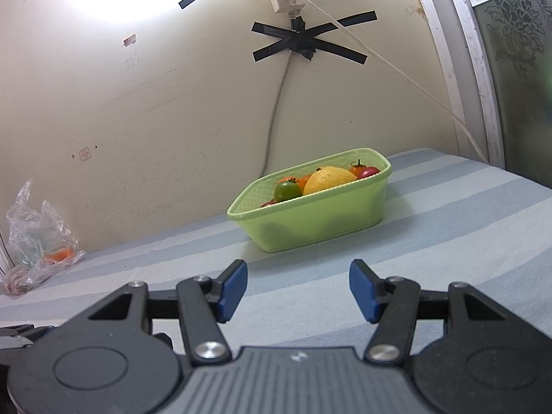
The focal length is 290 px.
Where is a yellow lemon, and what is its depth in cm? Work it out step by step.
Location: (329, 177)
Opposite edges: (306, 184), (349, 171)
Size in pixels = √((349 − 306)² + (184 − 171)²) = 45 px
Actual size ≈ 4.7 cm
Distance from the camera = focal length × actual size / size in pixels = 290 × 4.7 / 45 = 30.3 cm
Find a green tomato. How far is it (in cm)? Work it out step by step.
Location: (287, 189)
Opposite edges: (274, 193), (299, 187)
Size in pixels = √((299 − 274)² + (193 − 187)²) = 26 px
Actual size ≈ 2.8 cm
Distance from the camera = focal length × actual size / size in pixels = 290 × 2.8 / 26 = 31.2 cm
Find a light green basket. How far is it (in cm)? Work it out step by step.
Location: (340, 210)
Opposite edges: (238, 223), (386, 180)
Size in pixels = √((386 − 238)² + (223 − 180)²) = 154 px
Actual size ≈ 15.0 cm
Distance from the camera = focal length × actual size / size in pixels = 290 × 15.0 / 154 = 28.2 cm
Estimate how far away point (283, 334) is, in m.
0.185
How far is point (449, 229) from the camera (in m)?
0.232
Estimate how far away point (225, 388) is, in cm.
4.7
